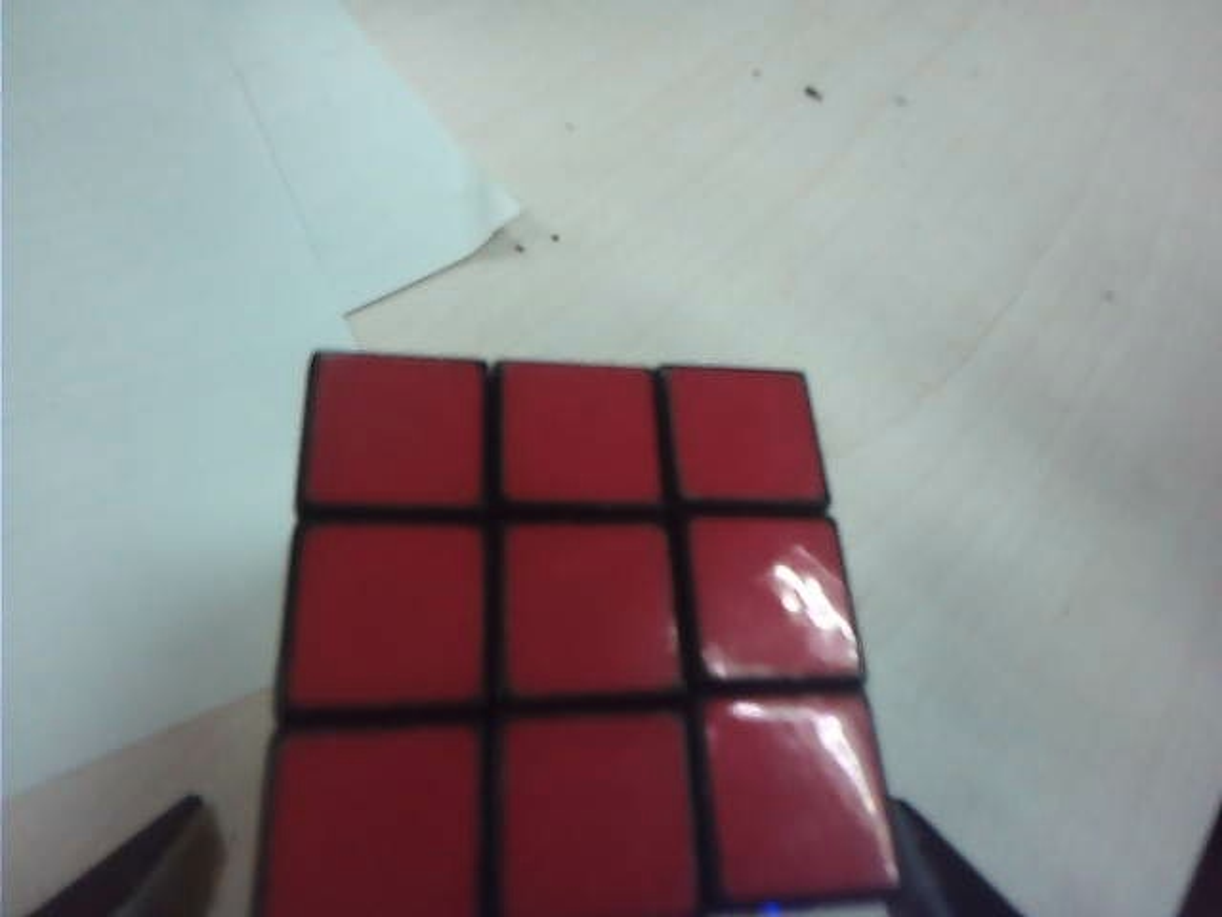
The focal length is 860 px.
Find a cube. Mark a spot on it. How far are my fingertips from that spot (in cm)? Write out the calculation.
Where the fingertips would meet: pixel (542, 808), depth ≈ 9.5 cm
Cube: pixel (575, 633), depth ≈ 8.4 cm
Forward = object depth − fingertip depth = 8.4 − 9.5 = -1.1 cm
Right of the fingertips ≈ 0.4 cm
Down from the fingertips ≈ -2.1 cm
Total distance = √(forward² + right² + down²) = √((-1.1)² + 0.4² + (-2.1)²) = 2.4 cm
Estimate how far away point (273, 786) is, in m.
0.074
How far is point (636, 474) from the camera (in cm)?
9.2
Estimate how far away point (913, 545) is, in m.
0.163
